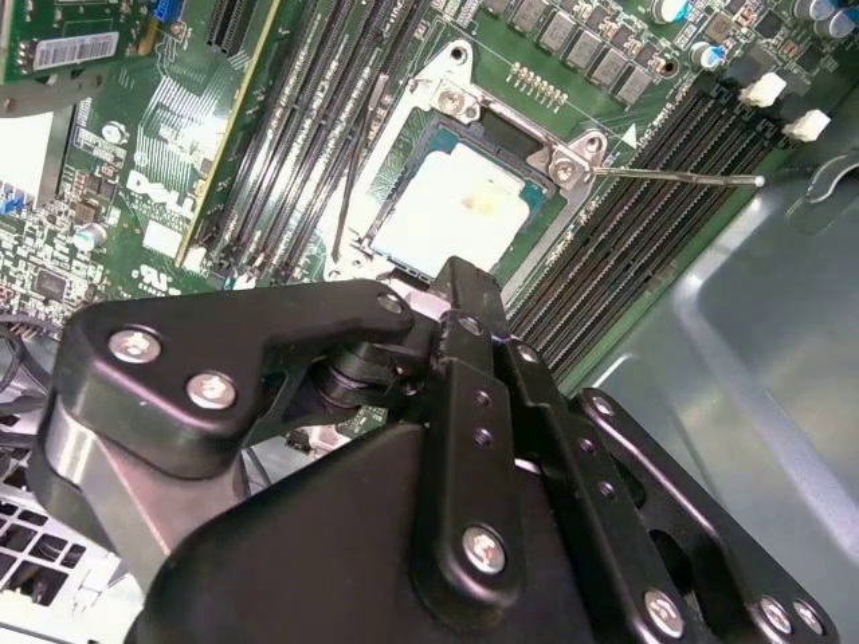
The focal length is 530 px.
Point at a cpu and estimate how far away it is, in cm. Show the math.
Location: (451, 209)
Edge pixels: (422, 271), (492, 162)
Span in the image = √((492 − 422)² + (271 − 162)²) = 130 px
Actual span ≈ 4.9 cm
Distance = focal length × actual span / span in the image = 530 × 4.9 / 130 = 20.0 cm
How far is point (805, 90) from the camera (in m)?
0.178
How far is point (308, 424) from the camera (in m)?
0.106
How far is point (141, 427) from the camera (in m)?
0.067
